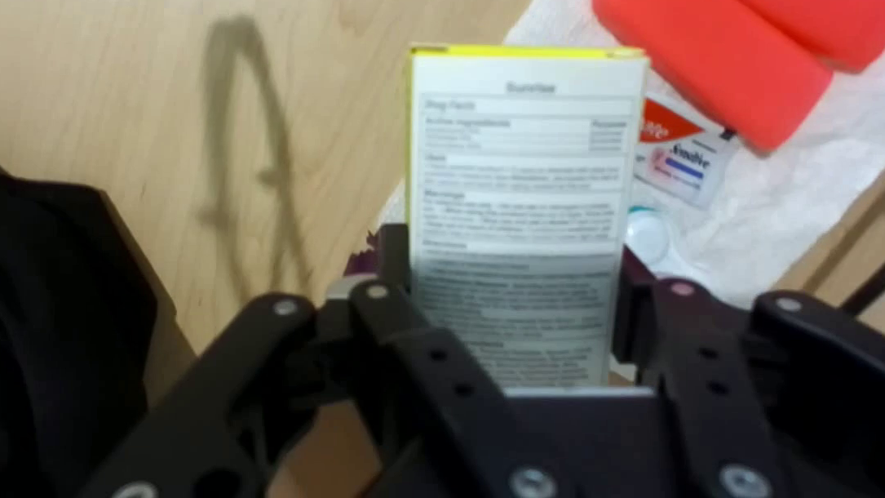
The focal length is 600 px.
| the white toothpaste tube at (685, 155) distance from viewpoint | 10.6 inches |
